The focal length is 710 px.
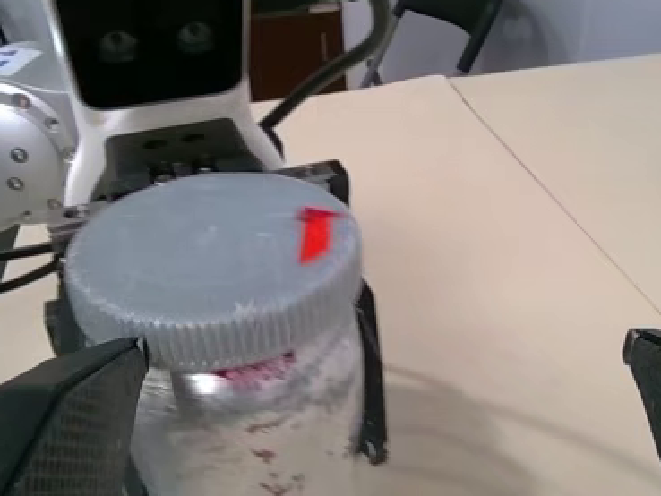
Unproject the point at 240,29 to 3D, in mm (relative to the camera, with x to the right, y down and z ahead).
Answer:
(-20, -49, 164)

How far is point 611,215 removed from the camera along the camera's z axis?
18.21 inches

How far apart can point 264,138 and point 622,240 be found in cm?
31.6

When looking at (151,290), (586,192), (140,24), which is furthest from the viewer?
(586,192)

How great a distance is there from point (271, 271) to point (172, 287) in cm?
1.5

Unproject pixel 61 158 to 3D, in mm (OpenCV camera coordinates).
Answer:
(-92, -30, 244)

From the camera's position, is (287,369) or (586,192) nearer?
(287,369)

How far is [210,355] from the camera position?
0.103 metres

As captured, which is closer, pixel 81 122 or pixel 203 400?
pixel 203 400

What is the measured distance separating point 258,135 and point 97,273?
0.292ft

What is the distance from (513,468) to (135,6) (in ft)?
0.778

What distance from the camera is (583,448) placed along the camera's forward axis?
0.301 metres

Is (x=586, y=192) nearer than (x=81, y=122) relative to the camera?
No

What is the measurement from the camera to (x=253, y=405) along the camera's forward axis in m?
0.108

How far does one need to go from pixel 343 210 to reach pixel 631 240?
1.193ft

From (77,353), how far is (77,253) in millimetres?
34

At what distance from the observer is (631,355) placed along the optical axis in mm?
101

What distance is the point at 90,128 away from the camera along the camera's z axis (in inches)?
7.19

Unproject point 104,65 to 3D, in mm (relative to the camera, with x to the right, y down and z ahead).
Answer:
(-51, -41, 163)

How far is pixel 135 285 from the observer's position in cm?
10.7

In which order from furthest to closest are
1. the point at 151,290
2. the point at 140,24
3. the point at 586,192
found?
the point at 586,192 → the point at 140,24 → the point at 151,290

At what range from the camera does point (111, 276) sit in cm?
11.0

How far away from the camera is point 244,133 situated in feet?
0.612
